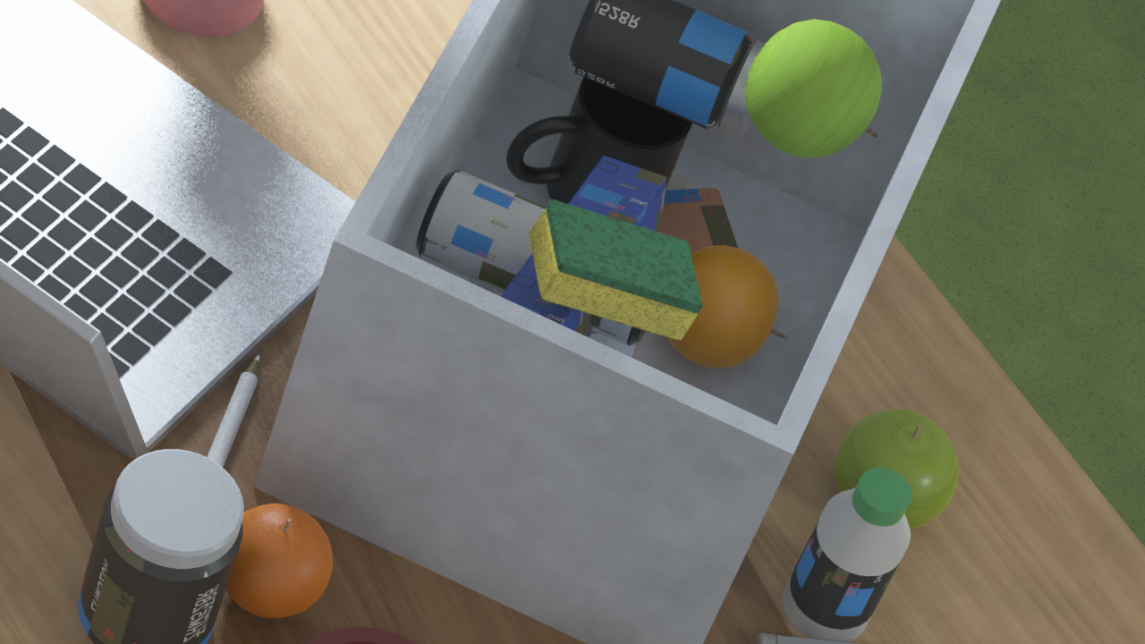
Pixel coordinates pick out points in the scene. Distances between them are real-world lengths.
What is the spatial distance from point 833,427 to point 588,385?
32.2 centimetres

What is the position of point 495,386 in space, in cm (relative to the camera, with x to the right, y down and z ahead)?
(-4.0, 3.4, 233.5)

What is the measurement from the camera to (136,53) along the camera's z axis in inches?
103.29

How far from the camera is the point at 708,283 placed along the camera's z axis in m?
2.546

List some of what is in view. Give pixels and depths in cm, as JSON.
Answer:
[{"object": "sponge", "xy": [614, 270], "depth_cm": 238.3}, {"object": "bottle", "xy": [850, 558], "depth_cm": 243.8}]

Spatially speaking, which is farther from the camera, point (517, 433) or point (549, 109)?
point (549, 109)

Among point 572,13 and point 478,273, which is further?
point 572,13

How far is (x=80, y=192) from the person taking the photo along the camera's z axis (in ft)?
8.364

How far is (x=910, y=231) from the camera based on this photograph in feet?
11.682

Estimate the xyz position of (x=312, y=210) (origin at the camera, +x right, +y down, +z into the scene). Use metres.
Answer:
(-0.150, -0.064, 2.583)

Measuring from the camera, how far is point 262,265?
2.549m

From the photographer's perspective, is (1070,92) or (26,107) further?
(1070,92)

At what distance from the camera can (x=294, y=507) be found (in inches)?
94.73

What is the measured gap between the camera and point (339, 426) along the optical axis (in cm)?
240.3

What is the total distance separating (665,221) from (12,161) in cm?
38.9

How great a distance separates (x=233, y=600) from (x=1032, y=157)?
138.7 cm

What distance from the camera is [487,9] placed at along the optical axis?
242.6 cm

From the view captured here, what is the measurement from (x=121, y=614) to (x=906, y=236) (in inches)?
52.54
